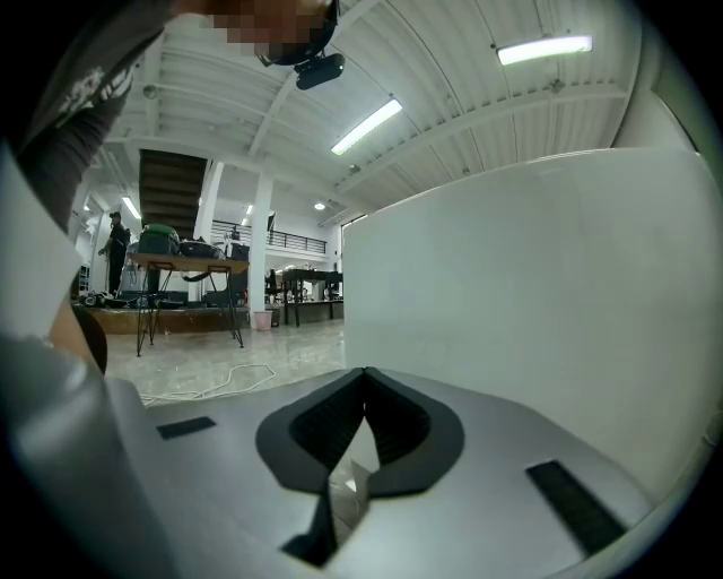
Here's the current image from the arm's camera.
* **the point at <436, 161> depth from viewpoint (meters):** 2.71
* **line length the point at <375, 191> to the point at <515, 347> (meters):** 4.41
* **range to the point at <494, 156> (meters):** 2.30
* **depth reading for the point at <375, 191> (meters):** 3.86
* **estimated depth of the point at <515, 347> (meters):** 0.15
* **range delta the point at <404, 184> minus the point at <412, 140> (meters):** 1.34
